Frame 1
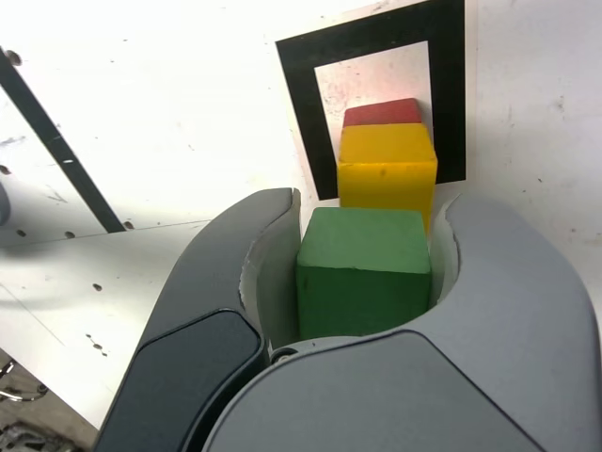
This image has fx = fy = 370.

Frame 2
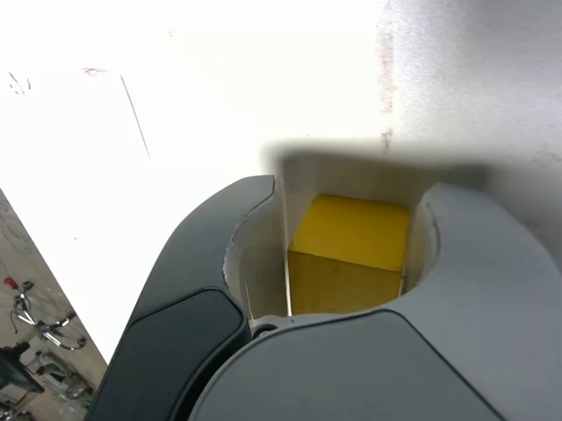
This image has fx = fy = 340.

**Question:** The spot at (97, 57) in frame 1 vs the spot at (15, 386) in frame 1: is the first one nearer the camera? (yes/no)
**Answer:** Yes.

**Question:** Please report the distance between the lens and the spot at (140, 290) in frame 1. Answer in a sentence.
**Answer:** From where the picture was taken, the spot at (140, 290) in frame 1 is about 36 cm away.

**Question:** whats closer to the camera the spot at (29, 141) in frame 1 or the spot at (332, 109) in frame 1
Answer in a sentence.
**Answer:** In the comparison between the spot at (29, 141) in frame 1 and the spot at (332, 109) in frame 1, the closer to the camera is the spot at (332, 109) in frame 1.

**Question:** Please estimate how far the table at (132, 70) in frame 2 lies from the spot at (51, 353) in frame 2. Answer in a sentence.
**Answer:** From the table at (132, 70) in frame 2 to the spot at (51, 353) in frame 2 it is 364 cm.

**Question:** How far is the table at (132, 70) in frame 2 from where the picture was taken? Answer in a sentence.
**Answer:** The distance between the lens and the table at (132, 70) in frame 2 is 15 cm.

